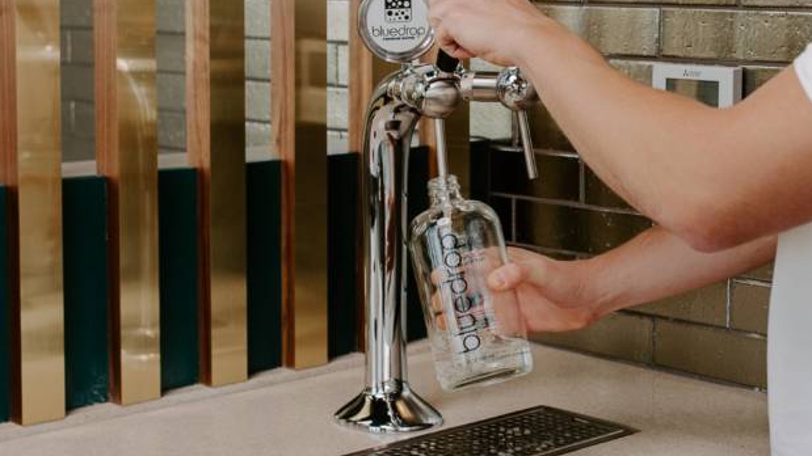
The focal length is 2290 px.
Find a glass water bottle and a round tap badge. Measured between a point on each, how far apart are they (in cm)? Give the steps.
Glass water bottle: at (466, 291), depth ~ 249.9 cm
Round tap badge: at (396, 20), depth ~ 259.5 cm
Gap in the image plane ~ 31.4 cm
Depth gap = 259.5 - 249.9 = 9.6 cm
Distance = sqrt(gap in the image plane**2 + depth gap**2) = sqrt(31.4**2 + 9.6**2) = 32.8 cm
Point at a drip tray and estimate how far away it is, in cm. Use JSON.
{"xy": [476, 448], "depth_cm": 260.5}
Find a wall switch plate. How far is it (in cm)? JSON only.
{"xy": [701, 81], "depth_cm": 291.5}
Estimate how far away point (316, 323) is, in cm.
293.4
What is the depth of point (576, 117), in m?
2.163
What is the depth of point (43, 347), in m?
2.642
